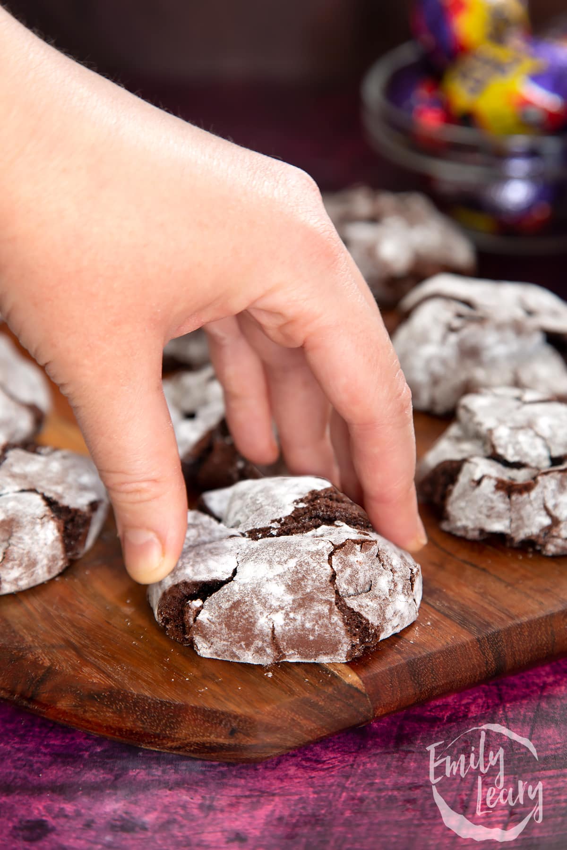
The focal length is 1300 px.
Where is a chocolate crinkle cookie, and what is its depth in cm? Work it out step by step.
Location: (284, 576)
Opposite edges: (154, 584), (419, 579)
Size in pixels = √((419 - 154)² + (584 - 579)²) = 265 px
Physical size ≈ 6.8 cm
Depth = focal length × physical size / size in pixels = 1300 × 6.8 / 265 = 33.4 cm
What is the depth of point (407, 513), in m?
0.360
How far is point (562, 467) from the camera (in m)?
0.362
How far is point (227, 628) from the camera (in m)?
0.327
